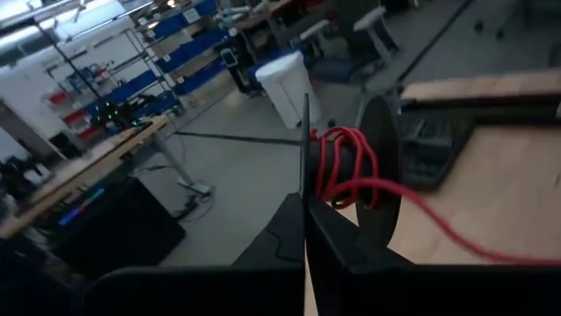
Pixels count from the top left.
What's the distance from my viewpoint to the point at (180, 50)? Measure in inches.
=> The depth is 184.1 inches.
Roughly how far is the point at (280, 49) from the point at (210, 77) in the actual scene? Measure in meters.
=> Somewhere around 1.989 meters.
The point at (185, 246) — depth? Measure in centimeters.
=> Roughly 202.5 centimeters.
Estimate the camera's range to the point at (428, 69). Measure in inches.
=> It's 96.1 inches away.
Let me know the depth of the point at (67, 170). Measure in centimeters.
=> Looks like 216.1 centimeters.
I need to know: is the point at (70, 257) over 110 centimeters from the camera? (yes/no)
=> yes
